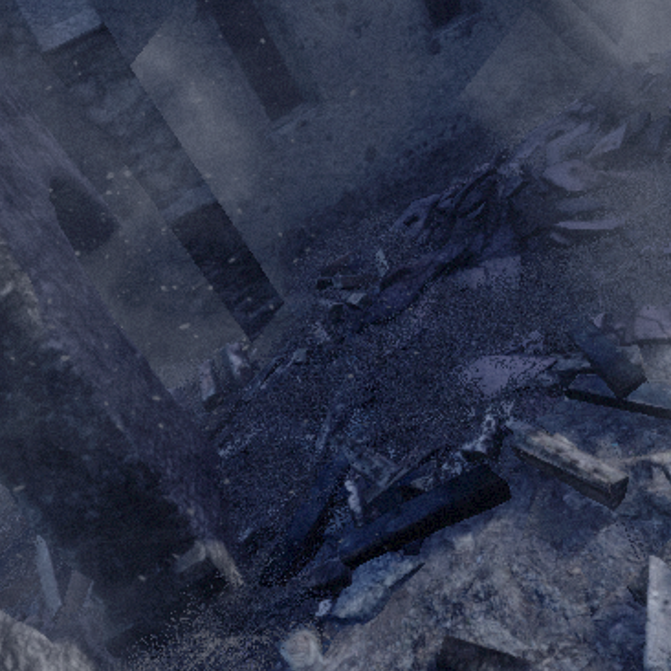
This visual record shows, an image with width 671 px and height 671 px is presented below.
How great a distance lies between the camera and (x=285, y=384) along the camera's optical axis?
6122mm

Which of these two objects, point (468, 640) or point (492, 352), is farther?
point (492, 352)

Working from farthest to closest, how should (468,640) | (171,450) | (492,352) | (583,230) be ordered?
(583,230)
(492,352)
(171,450)
(468,640)

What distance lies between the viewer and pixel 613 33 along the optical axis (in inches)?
328

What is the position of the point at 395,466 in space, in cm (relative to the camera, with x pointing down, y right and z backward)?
(104, 49, -457)

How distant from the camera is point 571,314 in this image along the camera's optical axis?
4.90m

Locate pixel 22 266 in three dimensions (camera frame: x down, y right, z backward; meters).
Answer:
(-0.43, -1.96, -4.04)

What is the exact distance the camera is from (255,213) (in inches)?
345

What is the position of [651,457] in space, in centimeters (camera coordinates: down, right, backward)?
(78, 202, -350)

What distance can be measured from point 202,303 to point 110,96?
295 centimetres

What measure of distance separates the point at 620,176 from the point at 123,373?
17.6ft

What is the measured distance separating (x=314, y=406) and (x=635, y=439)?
2.94 meters

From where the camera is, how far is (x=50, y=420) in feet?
13.0

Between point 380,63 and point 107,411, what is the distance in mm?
6763

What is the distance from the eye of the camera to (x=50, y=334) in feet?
12.8

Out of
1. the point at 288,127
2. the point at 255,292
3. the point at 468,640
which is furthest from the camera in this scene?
the point at 288,127

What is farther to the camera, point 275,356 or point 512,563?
point 275,356

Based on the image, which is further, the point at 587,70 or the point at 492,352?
the point at 587,70

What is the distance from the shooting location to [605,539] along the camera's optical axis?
3365mm

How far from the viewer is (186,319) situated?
843 centimetres

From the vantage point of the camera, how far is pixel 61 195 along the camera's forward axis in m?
6.84

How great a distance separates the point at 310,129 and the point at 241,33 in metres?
1.47

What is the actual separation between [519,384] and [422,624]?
6.49 feet
